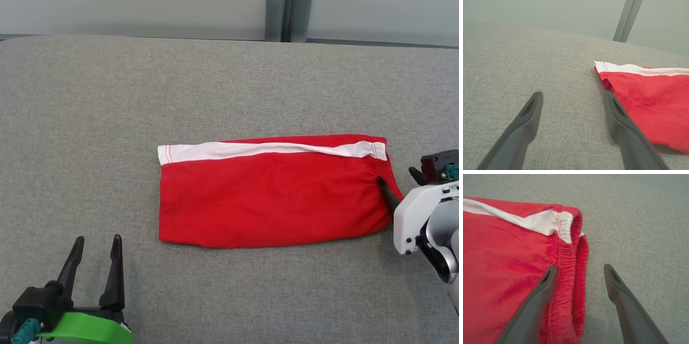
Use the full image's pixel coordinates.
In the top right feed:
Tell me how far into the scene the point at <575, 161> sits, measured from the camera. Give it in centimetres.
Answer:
15.3
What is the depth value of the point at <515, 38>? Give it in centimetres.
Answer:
32.7
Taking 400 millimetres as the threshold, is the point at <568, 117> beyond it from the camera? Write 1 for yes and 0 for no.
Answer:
0
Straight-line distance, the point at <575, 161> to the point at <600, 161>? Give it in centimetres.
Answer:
2.6
